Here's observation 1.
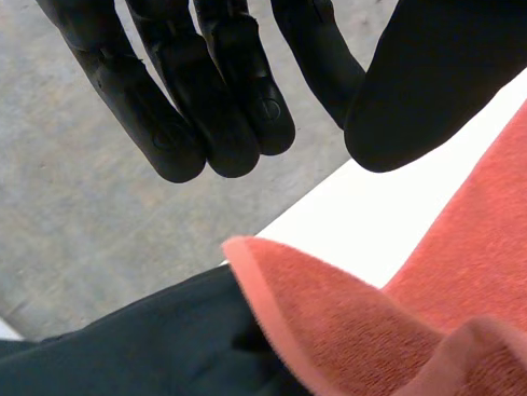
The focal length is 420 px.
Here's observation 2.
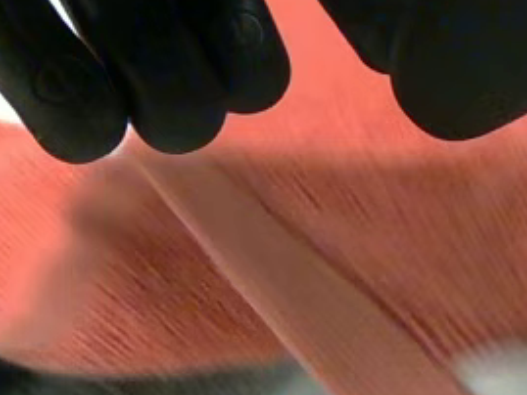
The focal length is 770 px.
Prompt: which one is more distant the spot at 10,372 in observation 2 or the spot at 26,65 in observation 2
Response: The spot at 10,372 in observation 2

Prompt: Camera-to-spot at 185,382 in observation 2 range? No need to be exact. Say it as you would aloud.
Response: Nine inches

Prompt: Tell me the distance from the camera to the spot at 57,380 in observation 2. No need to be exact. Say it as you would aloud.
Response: Nine inches

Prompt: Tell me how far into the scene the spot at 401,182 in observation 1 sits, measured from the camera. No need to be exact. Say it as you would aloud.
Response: Nineteen inches

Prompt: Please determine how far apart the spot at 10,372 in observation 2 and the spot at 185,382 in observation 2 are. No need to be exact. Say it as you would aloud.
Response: Two inches

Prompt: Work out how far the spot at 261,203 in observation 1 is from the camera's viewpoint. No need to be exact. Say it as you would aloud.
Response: Twenty-five inches

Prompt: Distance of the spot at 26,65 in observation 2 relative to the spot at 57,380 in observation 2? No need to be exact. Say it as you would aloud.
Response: Five inches

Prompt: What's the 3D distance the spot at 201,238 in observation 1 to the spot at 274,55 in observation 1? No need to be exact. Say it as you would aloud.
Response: Eleven inches

